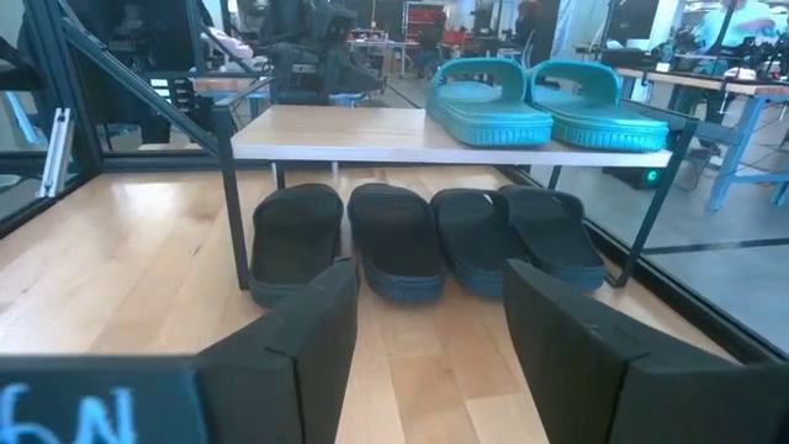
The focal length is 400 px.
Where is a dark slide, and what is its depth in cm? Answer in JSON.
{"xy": [390, 215], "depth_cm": 51.1}
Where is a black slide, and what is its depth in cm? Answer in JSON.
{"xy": [297, 217], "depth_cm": 46.8}
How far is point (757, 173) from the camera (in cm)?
285.8
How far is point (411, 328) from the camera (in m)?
0.36
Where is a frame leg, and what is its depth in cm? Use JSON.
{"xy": [748, 121], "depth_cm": 251.4}
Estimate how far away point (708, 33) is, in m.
2.96
